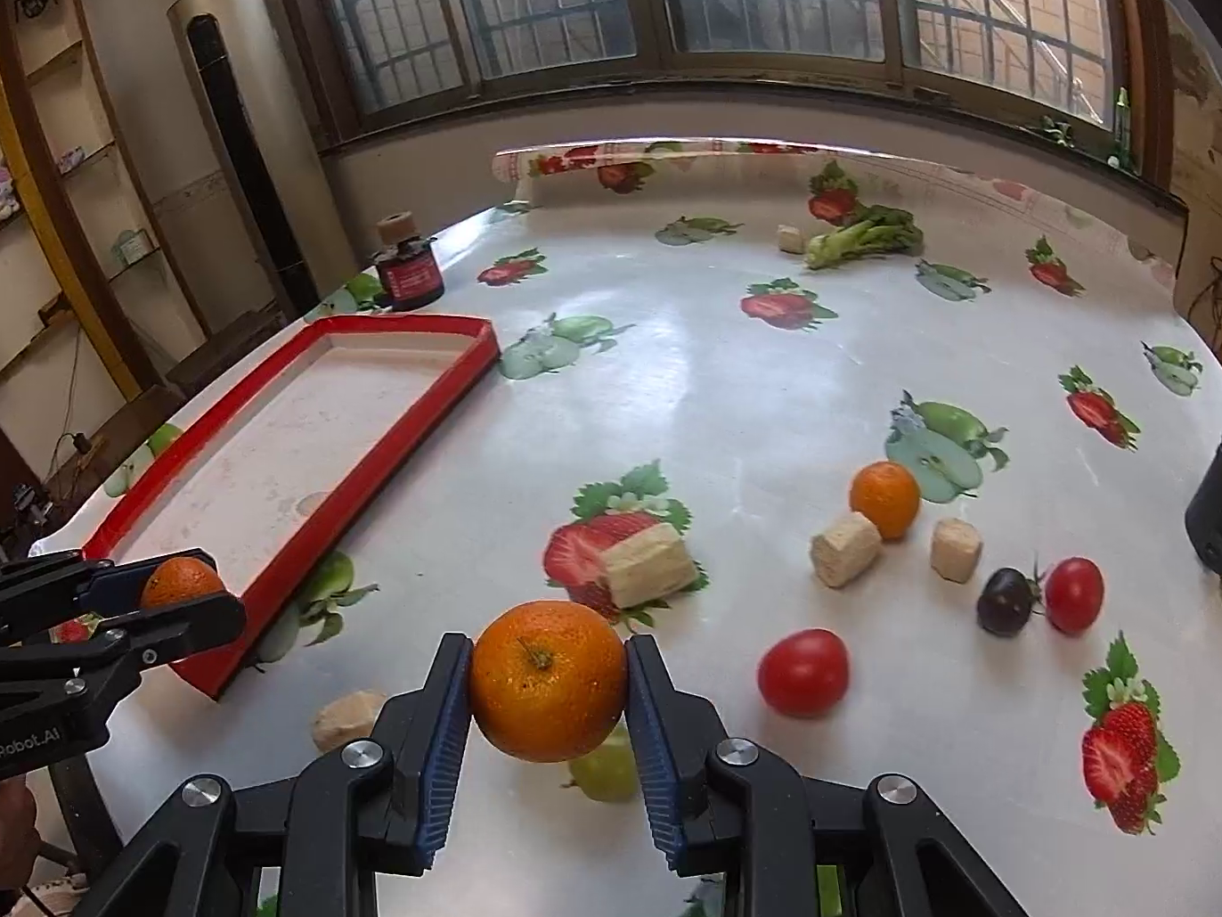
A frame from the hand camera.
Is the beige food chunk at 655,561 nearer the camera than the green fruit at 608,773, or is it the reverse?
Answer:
the green fruit
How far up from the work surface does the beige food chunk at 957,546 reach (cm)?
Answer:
1.9 centimeters
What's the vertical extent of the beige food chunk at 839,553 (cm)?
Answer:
2.4 centimeters
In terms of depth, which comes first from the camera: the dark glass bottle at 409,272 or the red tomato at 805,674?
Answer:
the red tomato
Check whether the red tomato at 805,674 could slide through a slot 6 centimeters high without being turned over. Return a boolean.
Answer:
true
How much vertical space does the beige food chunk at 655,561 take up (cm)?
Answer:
2.5 centimeters
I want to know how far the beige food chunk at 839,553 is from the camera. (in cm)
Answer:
19.5 centimeters
